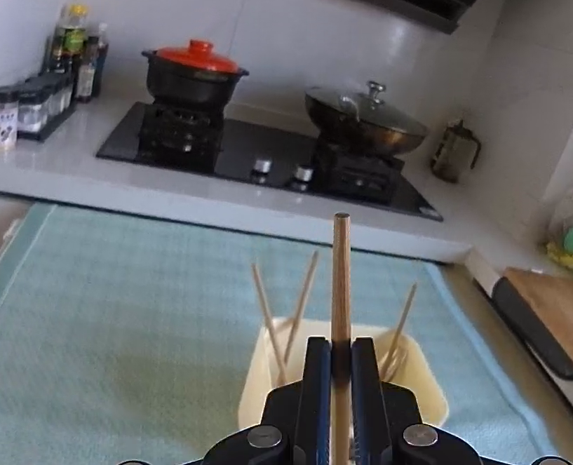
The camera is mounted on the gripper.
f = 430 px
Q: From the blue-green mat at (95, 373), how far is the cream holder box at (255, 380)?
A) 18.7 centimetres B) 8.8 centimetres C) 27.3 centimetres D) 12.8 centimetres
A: A) 18.7 centimetres
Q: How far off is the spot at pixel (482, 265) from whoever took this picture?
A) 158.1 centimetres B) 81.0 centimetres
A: B) 81.0 centimetres
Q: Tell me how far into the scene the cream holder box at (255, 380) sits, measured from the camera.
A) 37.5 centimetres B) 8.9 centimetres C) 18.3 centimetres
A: A) 37.5 centimetres
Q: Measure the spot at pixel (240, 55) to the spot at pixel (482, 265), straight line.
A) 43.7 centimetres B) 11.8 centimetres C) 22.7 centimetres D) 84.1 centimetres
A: D) 84.1 centimetres
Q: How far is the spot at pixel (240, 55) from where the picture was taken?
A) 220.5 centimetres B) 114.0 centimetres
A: B) 114.0 centimetres
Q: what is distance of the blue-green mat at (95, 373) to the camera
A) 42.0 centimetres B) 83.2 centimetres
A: A) 42.0 centimetres
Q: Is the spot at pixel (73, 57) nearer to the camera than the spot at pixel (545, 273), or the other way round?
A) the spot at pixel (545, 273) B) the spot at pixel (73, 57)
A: A) the spot at pixel (545, 273)
